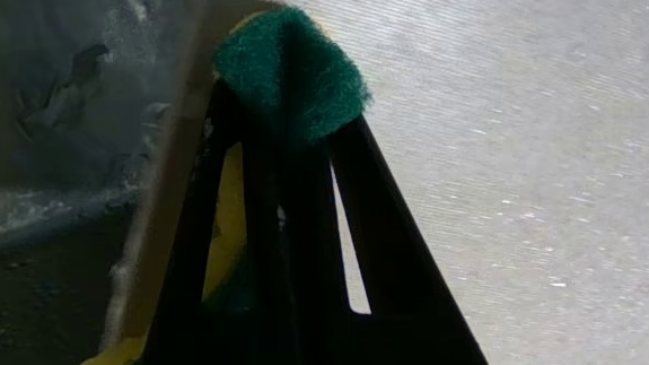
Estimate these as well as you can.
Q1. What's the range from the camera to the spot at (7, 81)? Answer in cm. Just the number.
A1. 40

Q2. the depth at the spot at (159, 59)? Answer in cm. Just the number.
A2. 47

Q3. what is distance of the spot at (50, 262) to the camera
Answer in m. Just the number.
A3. 0.42

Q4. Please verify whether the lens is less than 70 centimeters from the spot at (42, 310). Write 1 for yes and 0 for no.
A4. 1

